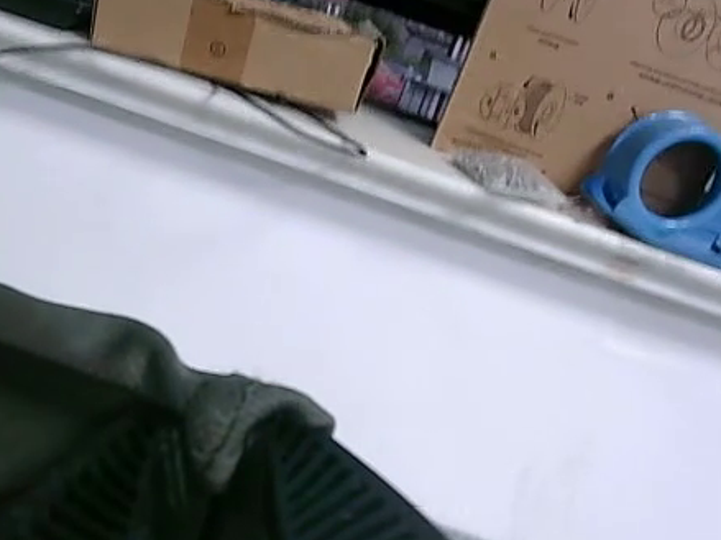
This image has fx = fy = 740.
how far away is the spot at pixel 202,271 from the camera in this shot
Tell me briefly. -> Somewhere near 0.571 metres.
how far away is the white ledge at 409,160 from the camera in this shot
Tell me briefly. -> Somewhere near 0.547 metres.
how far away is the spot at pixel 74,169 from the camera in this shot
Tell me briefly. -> Somewhere near 0.539 metres.
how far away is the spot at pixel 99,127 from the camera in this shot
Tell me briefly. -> Somewhere near 0.528 metres.
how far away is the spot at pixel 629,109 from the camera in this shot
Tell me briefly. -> Somewhere near 0.582 metres.
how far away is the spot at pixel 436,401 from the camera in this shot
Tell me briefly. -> Somewhere near 0.618 metres.
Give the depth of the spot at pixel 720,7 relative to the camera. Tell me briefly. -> Looks like 0.551 metres.
